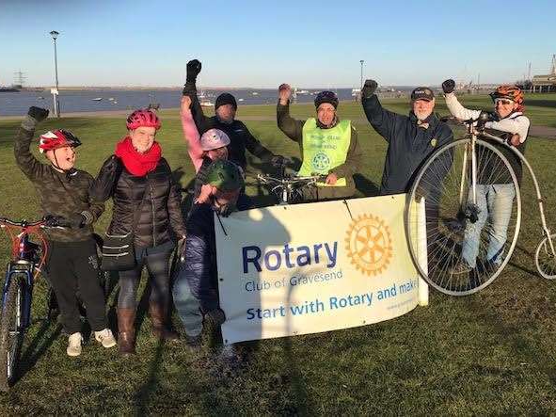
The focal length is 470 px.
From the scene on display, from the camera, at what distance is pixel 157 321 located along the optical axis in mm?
4856

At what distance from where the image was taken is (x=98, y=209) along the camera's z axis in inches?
175

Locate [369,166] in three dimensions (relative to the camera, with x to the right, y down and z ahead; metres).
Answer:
(3.05, -1.42, 15.84)

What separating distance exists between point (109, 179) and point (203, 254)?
1.07 meters

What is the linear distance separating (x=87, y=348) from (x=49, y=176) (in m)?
1.75

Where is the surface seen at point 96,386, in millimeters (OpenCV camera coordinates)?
(-1579, 1546, 4109)

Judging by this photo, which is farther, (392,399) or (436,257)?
(436,257)

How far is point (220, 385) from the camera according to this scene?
13.4 feet

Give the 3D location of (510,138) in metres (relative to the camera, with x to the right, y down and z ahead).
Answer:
(2.80, -0.84, 5.72)

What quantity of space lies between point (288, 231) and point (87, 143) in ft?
67.9

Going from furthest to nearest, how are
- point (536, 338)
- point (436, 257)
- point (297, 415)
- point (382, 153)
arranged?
point (382, 153) → point (436, 257) → point (536, 338) → point (297, 415)

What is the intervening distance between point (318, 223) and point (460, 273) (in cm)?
265

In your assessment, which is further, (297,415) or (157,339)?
(157,339)

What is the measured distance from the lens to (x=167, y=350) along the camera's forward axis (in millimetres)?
4680

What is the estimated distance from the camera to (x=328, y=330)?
191 inches

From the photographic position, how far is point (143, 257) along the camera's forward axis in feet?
14.5

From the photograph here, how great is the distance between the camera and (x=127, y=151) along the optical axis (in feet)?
13.4

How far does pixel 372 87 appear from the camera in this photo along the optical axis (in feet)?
17.9

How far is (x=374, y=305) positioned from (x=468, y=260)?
205cm

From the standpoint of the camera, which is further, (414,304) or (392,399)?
(414,304)

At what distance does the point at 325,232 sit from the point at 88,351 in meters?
2.62

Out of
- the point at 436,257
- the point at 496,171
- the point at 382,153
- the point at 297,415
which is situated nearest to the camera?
the point at 297,415

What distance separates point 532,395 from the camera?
387cm
